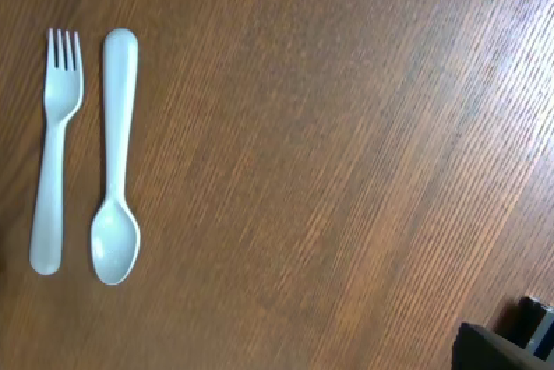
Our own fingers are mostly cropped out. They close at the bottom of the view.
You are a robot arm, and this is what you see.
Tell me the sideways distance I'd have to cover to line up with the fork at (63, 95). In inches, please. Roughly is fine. 4 in to the left
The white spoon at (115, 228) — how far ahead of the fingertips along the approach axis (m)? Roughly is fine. 0.18 m
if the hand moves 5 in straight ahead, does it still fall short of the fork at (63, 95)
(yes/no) yes
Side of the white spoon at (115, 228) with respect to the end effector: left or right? left
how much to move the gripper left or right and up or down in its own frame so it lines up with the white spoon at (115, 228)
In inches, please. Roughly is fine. 3 in to the left, then 3 in down
